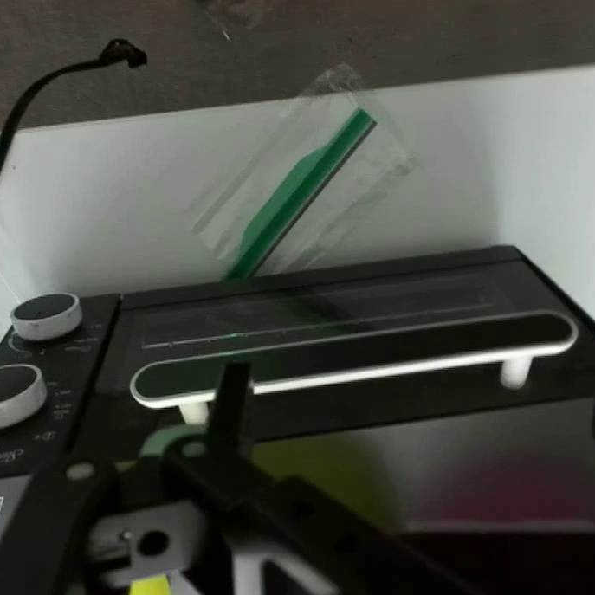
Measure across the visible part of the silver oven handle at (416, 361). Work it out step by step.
Real span ≈ 20.0 cm
Edges: (132, 393), (572, 344)
Apparent span = √((572 - 132)² + (393 - 344)²) = 443 px
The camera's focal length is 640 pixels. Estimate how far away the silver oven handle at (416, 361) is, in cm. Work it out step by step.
Depth = focal length × real span / apparent span = 640 × 20.0 / 443 = 28.9 cm
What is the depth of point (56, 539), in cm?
9.1
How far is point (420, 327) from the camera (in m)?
0.298
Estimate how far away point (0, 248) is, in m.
0.468
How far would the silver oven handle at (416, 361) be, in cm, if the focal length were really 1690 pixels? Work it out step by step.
Depth = focal length × real span / apparent span = 1690 × 20.0 / 443 = 76.3 cm
